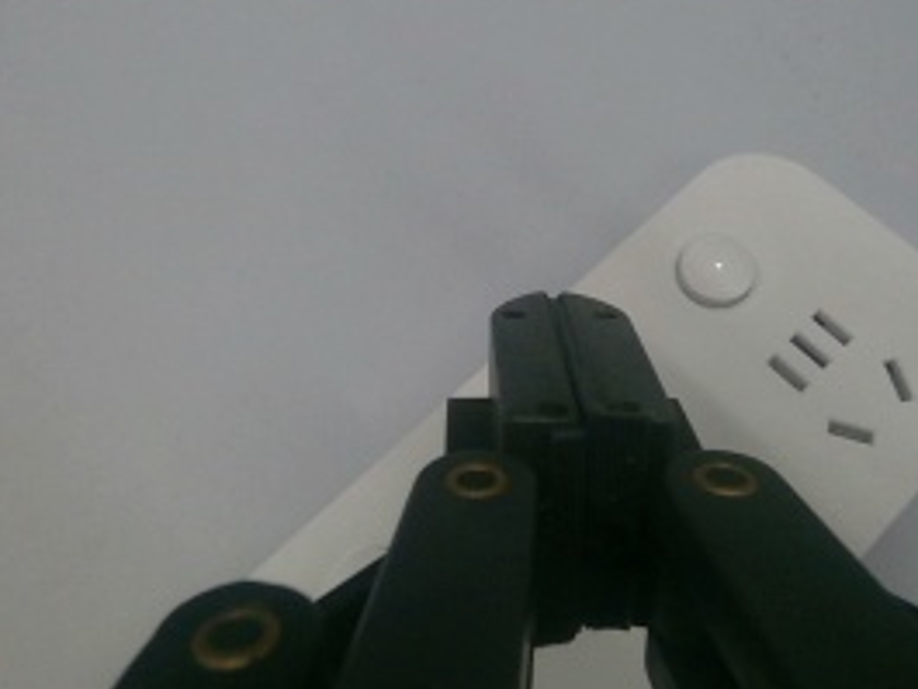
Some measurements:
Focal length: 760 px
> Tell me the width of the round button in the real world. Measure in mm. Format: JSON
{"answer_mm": 15}
